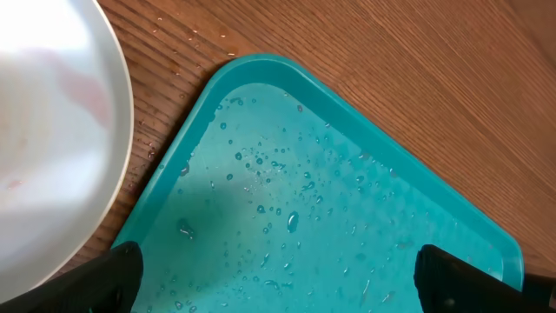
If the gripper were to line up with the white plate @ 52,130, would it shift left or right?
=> That's left.
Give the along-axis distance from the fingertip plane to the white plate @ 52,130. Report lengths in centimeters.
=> Around 5.6 cm forward.
